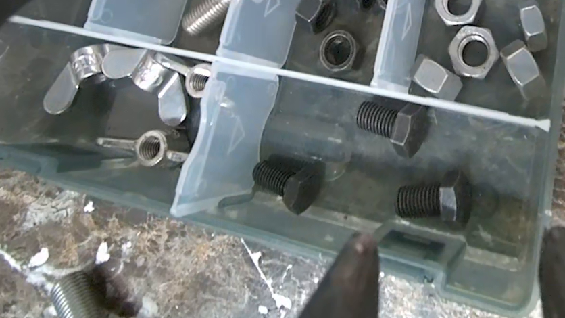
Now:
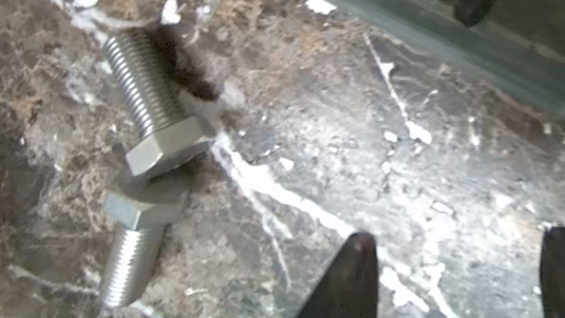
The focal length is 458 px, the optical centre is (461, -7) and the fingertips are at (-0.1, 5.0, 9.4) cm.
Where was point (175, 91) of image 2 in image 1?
[104, 315]
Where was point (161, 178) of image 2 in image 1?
out of view
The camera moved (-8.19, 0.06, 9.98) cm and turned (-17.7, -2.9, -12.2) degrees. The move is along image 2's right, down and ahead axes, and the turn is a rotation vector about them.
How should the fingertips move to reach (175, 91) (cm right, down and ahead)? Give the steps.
Match in image 1: (104, 315)
Lens distortion: small
Without the rotation = (104, 315) rotated by (17.7, 2.9, 12.2) degrees = (143, 67)
Disparity in x = 143 - 175 = -32 px
Pixels from centre = 143 - 461 = -318 px
Depth = (focal length * move right - pixels from centre * move ahead) / disparity = (458 * (-8.19) - (-318) * 9.98) / (-32) = (-3751.02 - (-3173.64)) / (-32) = -577.38 / (-32) = 18.0 cm
Right of the camera ~ -11.3 cm
Down from the camera ~ 3.6 cm
Offset = (right, down, depth) - fingertips = (-11.3, 3.6, 18.0) - (-0.1, 5.0, 9.4) = (-11.2, -1.4, 8.6) cm
Would closing now pinch that exact spot? no
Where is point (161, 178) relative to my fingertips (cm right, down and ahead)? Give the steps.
Match in image 1: out of view, so can't triangulate
Depth ~ 16.7 cm
Right of the camera ~ -11.0 cm
Down from the camera ~ 6.3 cm
Offset = (right, down, depth) - fingertips = (-11.0, 6.3, 16.7) - (-0.1, 5.0, 9.4) = (-10.9, 1.3, 7.3) cm
Would closing now pinch that exact spot? no
